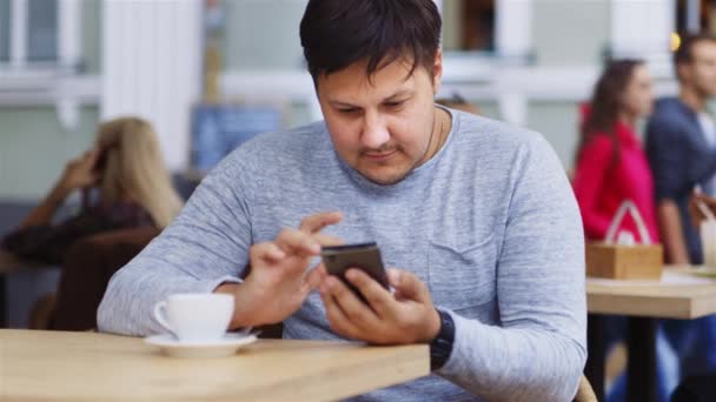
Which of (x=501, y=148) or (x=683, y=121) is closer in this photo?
(x=501, y=148)

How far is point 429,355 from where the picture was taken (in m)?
2.48

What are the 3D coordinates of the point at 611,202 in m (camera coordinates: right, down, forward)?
(0.99, 0.01, 7.37)

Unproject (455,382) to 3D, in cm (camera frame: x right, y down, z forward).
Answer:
(14, 25, 263)

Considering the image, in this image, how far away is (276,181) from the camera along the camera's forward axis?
318 centimetres

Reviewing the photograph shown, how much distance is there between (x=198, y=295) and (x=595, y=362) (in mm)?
2470

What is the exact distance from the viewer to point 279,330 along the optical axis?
3192 mm

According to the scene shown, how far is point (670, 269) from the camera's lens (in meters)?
5.49

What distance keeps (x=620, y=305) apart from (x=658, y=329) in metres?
2.15

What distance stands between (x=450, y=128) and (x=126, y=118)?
451 cm

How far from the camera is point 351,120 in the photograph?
2905mm

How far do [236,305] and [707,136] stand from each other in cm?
511

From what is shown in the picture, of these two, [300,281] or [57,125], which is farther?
[57,125]

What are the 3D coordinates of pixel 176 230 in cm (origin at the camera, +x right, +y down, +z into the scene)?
(-30, 5, 313)

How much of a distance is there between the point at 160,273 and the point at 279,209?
11.0 inches

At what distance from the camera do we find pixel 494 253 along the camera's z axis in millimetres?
2937

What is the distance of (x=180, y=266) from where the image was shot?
304 centimetres

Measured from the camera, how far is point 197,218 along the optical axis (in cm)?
316

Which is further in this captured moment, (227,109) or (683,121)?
(227,109)

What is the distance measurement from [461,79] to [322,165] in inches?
325

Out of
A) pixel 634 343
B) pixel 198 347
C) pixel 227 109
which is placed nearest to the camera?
pixel 198 347

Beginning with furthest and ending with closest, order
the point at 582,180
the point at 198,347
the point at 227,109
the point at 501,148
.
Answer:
the point at 227,109, the point at 582,180, the point at 501,148, the point at 198,347

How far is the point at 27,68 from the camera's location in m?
13.2
